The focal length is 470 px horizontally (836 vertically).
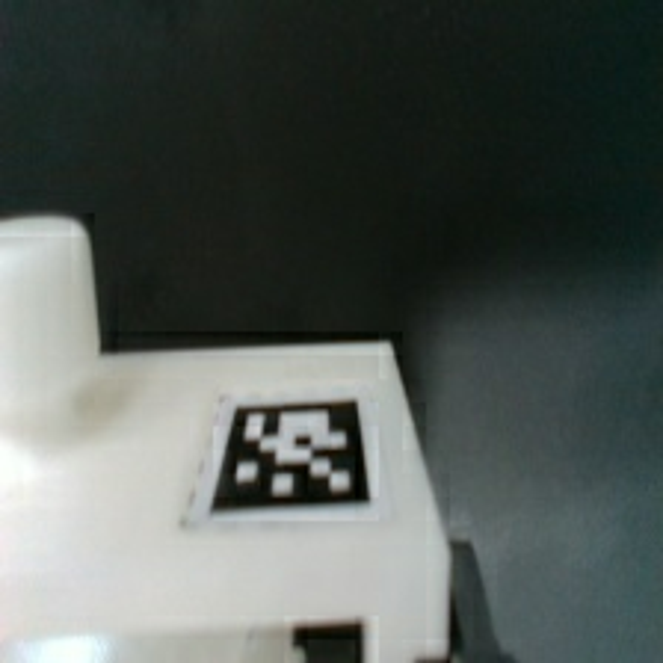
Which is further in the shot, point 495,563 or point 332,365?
point 495,563

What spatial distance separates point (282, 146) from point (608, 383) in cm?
7.2

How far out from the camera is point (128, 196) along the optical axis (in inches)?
3.41

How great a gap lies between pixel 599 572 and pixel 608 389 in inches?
1.00

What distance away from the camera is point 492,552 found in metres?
0.104

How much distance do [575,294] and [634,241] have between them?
0.49 inches

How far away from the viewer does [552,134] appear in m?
0.088

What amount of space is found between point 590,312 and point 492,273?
0.069 ft

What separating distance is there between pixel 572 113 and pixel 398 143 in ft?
0.107

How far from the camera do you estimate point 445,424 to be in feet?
0.320

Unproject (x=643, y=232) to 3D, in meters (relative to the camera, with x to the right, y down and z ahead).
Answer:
(0.060, -0.010, 0.092)

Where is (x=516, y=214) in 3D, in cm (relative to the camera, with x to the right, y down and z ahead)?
(3.5, -1.2, 9.0)

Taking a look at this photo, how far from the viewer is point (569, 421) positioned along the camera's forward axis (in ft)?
0.324

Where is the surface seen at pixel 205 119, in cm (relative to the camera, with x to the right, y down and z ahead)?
(-2.4, -2.1, 8.5)

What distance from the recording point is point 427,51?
0.084m

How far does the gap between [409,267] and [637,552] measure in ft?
0.214

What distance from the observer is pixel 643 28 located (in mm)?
85

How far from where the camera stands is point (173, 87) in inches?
3.29

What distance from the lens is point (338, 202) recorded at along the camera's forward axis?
0.088m
